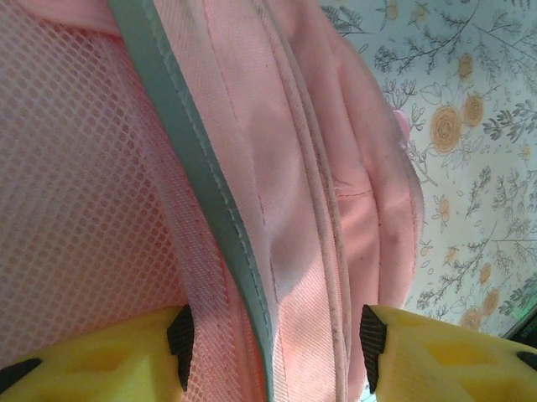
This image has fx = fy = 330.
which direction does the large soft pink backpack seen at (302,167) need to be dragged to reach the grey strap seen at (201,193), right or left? Left.
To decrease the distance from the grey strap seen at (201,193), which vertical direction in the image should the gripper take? Up.
